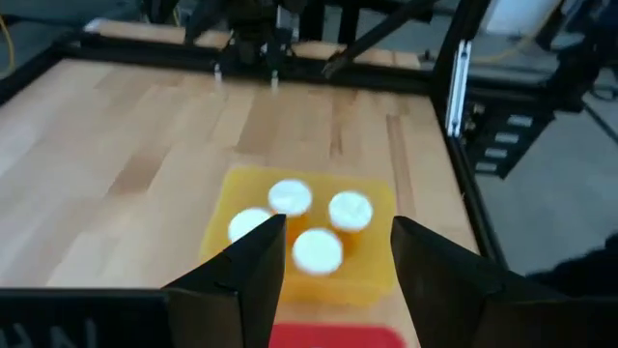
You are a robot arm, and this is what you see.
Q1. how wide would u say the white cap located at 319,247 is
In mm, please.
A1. Around 46 millimetres, I'd say.

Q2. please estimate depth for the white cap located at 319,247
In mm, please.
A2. 290 millimetres or so.

